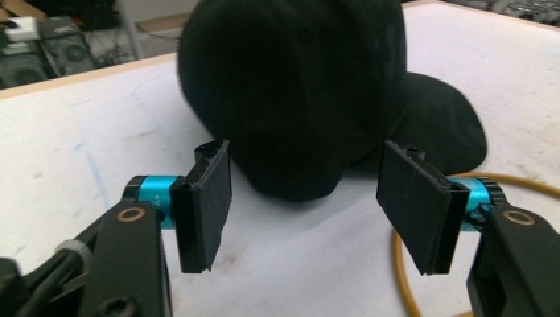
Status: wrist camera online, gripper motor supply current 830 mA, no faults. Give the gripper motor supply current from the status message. 830 mA
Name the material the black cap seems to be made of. Fabric
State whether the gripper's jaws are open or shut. Open
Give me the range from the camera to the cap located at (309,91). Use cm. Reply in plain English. The depth is 14.6 centimetres.
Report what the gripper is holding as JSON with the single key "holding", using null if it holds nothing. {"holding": null}
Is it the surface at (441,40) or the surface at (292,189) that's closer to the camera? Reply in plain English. The surface at (292,189) is nearer.
